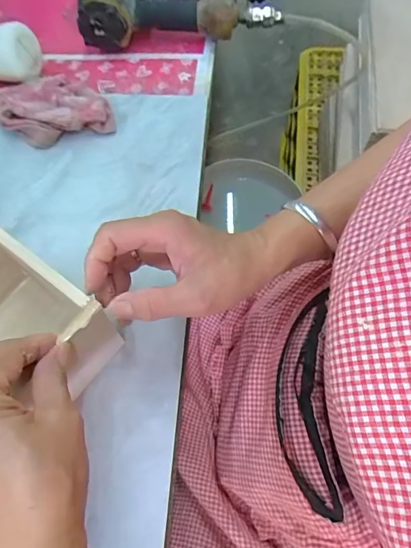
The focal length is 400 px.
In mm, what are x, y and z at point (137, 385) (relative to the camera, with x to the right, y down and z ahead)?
(-58, 94, 340)

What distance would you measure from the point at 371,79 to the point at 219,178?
0.339m

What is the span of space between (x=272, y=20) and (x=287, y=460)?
1.676ft

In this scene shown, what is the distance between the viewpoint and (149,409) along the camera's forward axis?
33.2cm

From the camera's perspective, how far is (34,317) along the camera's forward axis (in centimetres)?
37.0

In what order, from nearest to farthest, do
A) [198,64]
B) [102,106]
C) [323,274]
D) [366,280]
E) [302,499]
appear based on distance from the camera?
[366,280] < [302,499] < [323,274] < [102,106] < [198,64]

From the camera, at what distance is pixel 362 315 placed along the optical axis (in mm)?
179

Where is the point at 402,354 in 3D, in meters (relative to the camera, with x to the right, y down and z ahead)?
(0.079, 0.032, 0.164)

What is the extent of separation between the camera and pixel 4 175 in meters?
0.447

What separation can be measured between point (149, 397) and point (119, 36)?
1.478ft

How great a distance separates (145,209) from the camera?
1.381 feet

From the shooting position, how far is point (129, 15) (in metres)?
0.514

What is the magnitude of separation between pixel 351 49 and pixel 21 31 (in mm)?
523

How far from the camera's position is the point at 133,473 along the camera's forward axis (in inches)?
12.31

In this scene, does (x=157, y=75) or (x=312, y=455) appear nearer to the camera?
(x=312, y=455)

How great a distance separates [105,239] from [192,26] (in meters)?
0.407

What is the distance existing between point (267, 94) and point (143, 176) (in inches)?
51.87

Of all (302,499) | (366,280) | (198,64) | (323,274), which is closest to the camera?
(366,280)

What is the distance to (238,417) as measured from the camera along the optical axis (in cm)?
36.3

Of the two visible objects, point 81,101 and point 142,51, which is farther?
point 142,51

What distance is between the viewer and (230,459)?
360 mm

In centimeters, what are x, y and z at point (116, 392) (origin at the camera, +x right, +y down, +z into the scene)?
(-7.5, 10.0, 33.8)

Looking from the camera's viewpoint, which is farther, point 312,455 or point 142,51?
point 142,51
